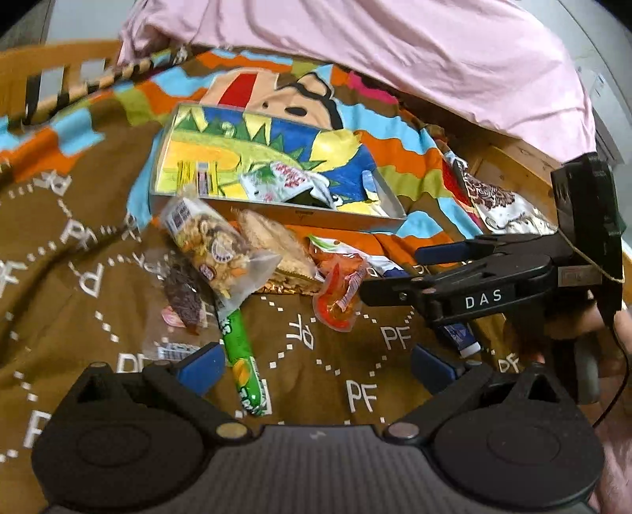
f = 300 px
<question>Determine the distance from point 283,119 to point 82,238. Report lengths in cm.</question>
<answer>42.2 cm</answer>
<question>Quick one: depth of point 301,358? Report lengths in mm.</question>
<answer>204 mm</answer>
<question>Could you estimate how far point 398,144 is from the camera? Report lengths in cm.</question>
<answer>58.5 cm</answer>
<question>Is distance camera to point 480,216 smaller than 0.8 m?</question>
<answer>Yes</answer>
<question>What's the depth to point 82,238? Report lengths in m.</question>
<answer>0.162 m</answer>
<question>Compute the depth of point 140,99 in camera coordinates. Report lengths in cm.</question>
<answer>32.8 cm</answer>
